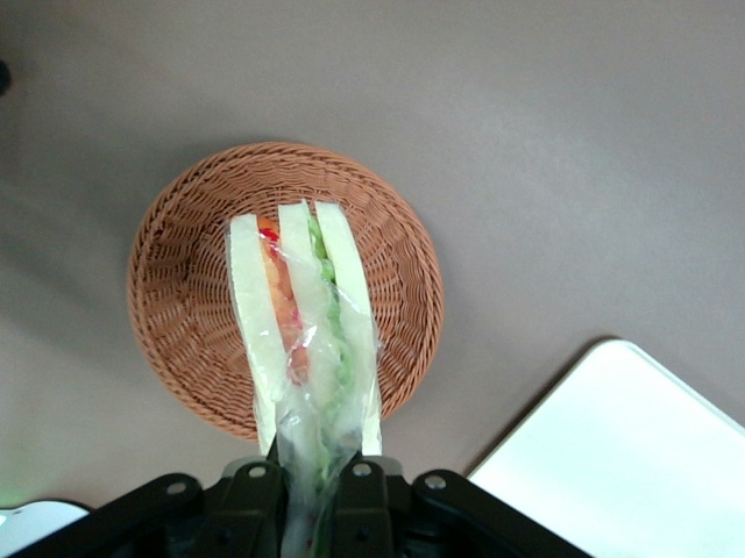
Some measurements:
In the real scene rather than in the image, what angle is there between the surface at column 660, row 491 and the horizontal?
Around 0 deg.
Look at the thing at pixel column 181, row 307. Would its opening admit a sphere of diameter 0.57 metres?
No.
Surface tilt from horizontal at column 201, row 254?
Around 8 deg.
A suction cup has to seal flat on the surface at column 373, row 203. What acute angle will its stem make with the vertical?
Around 60 deg.
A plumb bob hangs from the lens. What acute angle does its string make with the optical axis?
Around 15 deg.
